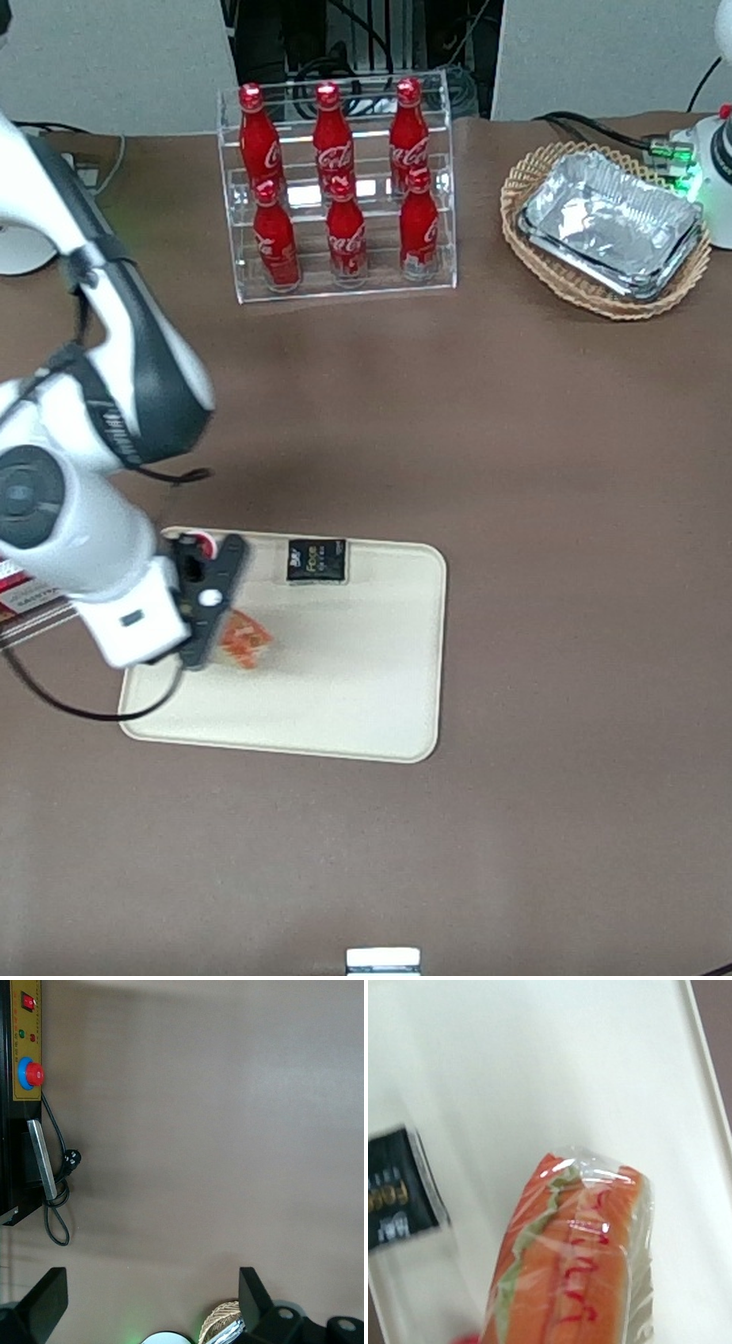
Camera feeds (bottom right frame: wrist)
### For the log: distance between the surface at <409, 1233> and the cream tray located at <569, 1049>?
about 164 millimetres

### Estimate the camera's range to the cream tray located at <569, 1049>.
about 315 millimetres

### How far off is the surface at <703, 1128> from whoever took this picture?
about 298 millimetres

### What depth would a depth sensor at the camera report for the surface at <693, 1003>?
about 302 millimetres

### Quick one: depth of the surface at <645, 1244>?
about 142 millimetres

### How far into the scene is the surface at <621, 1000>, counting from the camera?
about 312 millimetres

